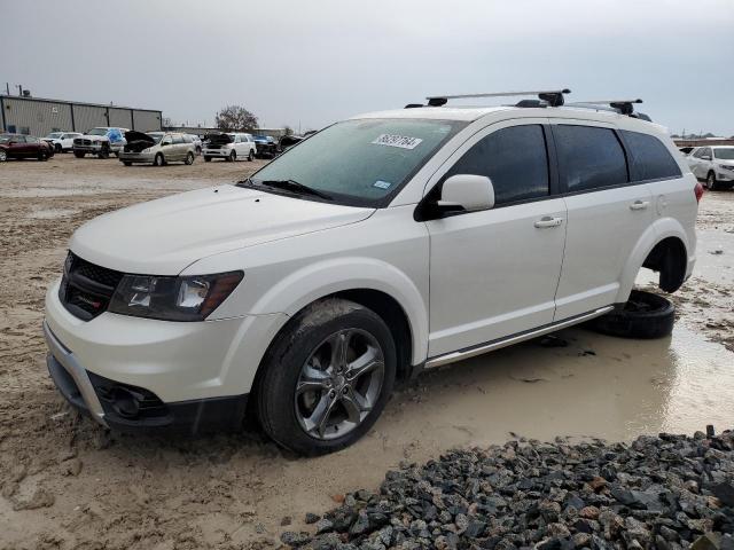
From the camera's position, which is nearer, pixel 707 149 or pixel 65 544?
pixel 65 544

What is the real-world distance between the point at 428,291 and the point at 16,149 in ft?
105

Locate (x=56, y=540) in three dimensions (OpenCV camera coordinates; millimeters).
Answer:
(-1345, 1151, 2623)

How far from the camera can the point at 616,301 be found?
15.6 ft

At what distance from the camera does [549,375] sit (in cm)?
461

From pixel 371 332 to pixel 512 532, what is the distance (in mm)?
1231

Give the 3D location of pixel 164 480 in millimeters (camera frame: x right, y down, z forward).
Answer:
(-1024, 1042, 3062)

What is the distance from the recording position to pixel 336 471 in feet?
10.4

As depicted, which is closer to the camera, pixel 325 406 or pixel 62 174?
pixel 325 406

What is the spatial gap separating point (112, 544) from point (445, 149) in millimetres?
2681

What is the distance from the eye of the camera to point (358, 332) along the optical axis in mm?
3225

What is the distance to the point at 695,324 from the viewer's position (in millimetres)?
5969

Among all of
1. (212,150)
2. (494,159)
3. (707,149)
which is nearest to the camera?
(494,159)

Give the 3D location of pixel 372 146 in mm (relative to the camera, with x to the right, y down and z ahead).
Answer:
(34, -848, 3977)

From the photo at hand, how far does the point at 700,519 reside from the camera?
2.32 m

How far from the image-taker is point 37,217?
11.2 meters

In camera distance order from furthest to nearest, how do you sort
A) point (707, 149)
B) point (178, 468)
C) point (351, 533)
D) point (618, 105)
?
point (707, 149), point (618, 105), point (178, 468), point (351, 533)

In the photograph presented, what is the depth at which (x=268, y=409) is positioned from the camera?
9.80ft

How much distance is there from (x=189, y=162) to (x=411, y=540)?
103 ft

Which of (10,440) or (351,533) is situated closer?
(351,533)

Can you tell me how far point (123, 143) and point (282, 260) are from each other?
37219 mm

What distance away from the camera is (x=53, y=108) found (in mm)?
54250

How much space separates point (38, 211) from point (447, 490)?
460 inches
